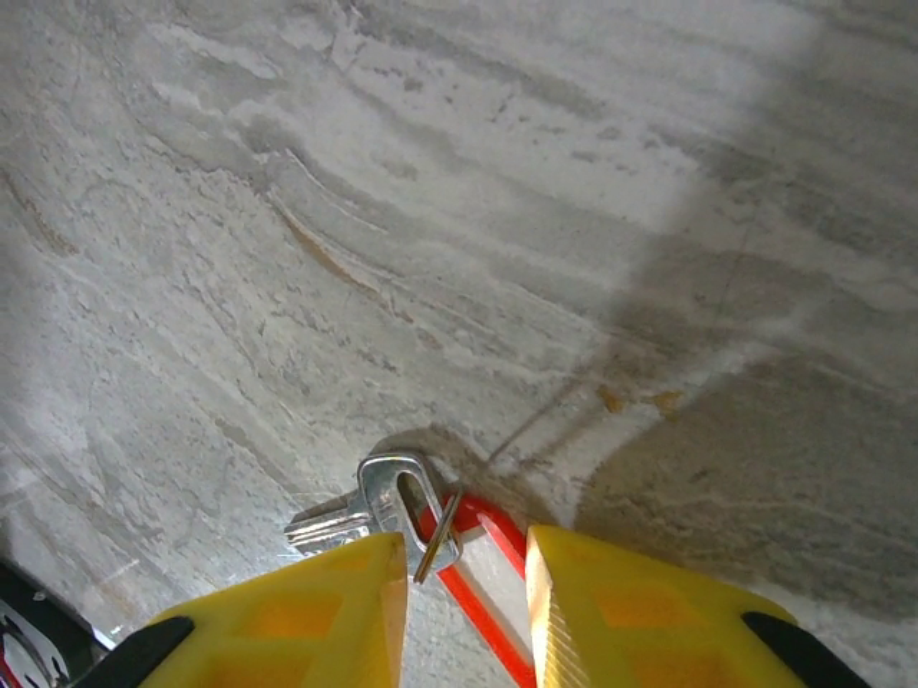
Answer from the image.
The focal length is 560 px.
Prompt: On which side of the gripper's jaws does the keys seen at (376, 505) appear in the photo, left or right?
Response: left

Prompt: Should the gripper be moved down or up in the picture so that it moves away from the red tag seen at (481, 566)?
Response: up

